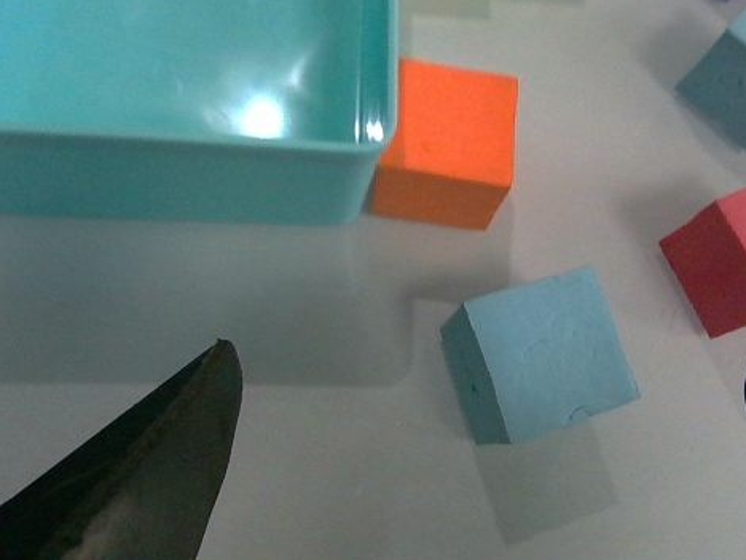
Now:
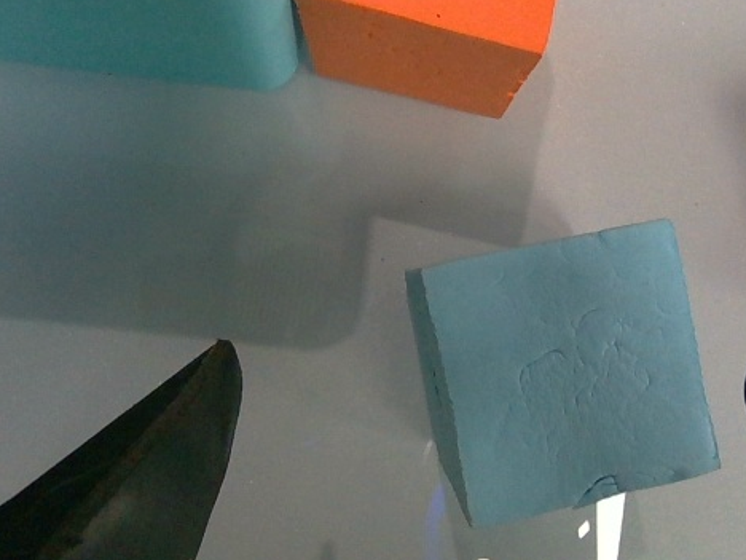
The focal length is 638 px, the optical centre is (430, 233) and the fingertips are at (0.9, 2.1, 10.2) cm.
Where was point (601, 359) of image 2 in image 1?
[566, 343]
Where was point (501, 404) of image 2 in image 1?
[517, 371]
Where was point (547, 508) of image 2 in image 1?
[549, 428]
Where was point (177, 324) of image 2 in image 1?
[293, 378]
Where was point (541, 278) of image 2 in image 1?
[527, 302]
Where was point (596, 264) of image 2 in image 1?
[555, 292]
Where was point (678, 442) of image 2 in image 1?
[615, 385]
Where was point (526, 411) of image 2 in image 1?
[530, 374]
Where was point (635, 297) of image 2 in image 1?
[579, 308]
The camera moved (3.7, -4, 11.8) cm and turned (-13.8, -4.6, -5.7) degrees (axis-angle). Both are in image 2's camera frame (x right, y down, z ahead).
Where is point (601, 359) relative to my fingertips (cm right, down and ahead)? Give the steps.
In image 1: (566, 343)
Lens distortion: small
Corrected for the turn = (566, 343) rotated by (13.8, 4.6, 5.7) degrees = (614, 205)
Disparity in y = 205 - 359 = -154 px
Pixels from centre = 205 - 233 = -28 px
Depth = (focal length * move down - pixels from centre * move ahead) / disparity = (638 * (-4) - (-28) * 11.8) / (-154) = (-2552 - (-330.4)) / (-154) = -2221.6 / (-154) = 14.4 cm
Right of the camera = (x - centre x) * depth / focal length = (601 - 430) * 14.4 / 638 = 3.9 cm
Down from the camera = (y - centre y) * depth / focal length = (359 - 233) * 14.4 / 638 = 2.8 cm
Offset = (right, down, depth) - fingertips = (3.9, 2.8, 14.4) - (0.9, 2.1, 10.2) = (3.0, 0.7, 4.2) cm
Between the fingers? no
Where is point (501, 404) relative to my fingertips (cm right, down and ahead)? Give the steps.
In image 1: (517, 371)
Lens distortion: small
Corrected for the turn = (517, 371) rotated by (13.8, 4.6, 5.7) degrees = (561, 227)
Disparity in y = 227 - 404 = -177 px
Pixels from centre = 227 - 233 = -6 px
Depth = (focal length * move down - pixels from centre * move ahead) / disparity = (638 * (-4) - (-6) * 11.8) / (-177) = (-2552 - (-70.8)) / (-177) = -2481.2 / (-177) = 14.0 cm
Right of the camera = (x - centre x) * depth / focal length = (501 - 430) * 14.0 / 638 = 1.6 cm
Down from the camera = (y - centre y) * depth / focal length = (404 - 233) * 14.0 / 638 = 3.8 cm
Offset = (right, down, depth) - fingertips = (1.6, 3.8, 14.0) - (0.9, 2.1, 10.2) = (0.7, 1.7, 3.8) cm
Between the fingers? no
